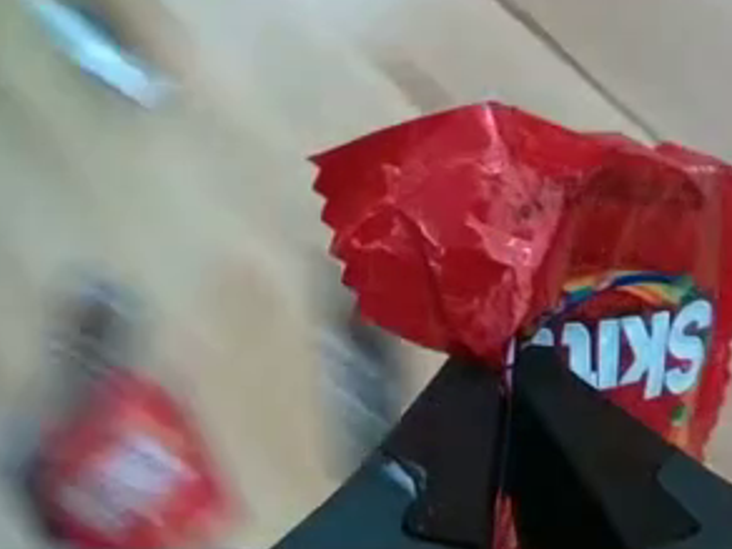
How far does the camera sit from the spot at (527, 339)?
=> 101 mm
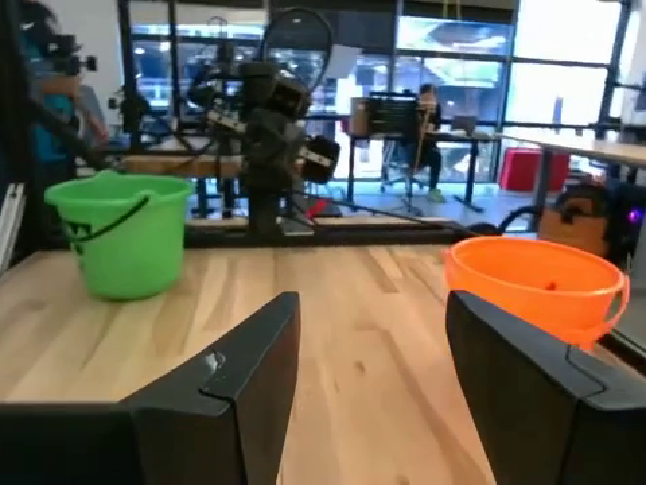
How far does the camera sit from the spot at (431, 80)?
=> 4970 mm
